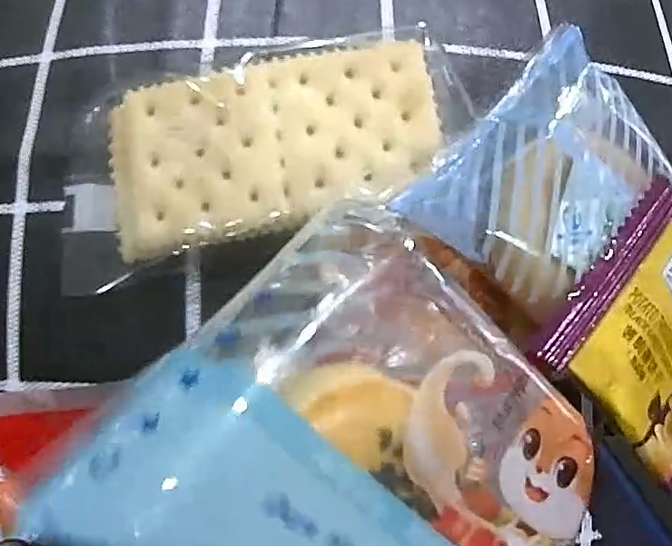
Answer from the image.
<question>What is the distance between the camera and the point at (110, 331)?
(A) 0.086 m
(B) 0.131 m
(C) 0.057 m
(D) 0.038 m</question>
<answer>(B)</answer>
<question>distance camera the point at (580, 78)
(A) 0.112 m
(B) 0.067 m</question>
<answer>(A)</answer>
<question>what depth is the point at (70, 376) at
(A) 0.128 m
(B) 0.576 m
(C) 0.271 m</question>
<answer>(A)</answer>
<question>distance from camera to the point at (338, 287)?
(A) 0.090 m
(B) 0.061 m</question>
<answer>(A)</answer>
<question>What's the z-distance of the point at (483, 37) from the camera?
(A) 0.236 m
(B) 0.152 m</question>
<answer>(B)</answer>
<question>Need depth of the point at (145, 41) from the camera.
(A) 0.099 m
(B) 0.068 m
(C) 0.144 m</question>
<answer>(C)</answer>
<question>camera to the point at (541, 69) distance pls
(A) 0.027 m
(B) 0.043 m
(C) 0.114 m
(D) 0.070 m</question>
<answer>(C)</answer>
